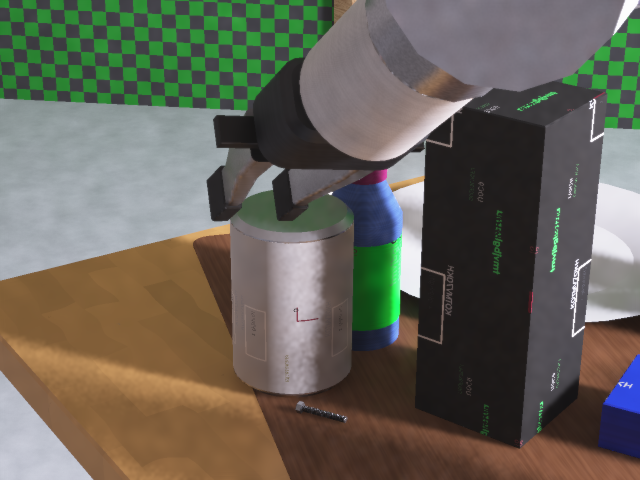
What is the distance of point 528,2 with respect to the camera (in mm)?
439

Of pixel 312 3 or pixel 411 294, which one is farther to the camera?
pixel 312 3

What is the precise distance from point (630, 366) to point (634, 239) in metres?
0.238

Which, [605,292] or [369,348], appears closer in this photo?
[369,348]

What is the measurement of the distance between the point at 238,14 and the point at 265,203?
109.93 inches

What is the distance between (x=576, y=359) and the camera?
0.813m

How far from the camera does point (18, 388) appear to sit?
0.887m

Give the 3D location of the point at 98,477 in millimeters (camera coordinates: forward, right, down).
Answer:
(791, -128, 137)

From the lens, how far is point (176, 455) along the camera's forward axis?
774mm

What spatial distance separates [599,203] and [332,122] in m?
0.554

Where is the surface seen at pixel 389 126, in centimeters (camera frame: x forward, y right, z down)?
(55.4, 2.8, -4.6)

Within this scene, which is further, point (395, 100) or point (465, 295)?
point (465, 295)

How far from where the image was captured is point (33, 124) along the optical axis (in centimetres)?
355.0

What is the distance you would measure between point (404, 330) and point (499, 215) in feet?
0.634

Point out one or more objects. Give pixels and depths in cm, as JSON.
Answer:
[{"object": "box", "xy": [508, 258], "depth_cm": 74.1}]

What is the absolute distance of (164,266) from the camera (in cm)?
99.6

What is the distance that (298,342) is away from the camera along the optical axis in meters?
0.811

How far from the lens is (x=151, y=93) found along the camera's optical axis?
12.053ft
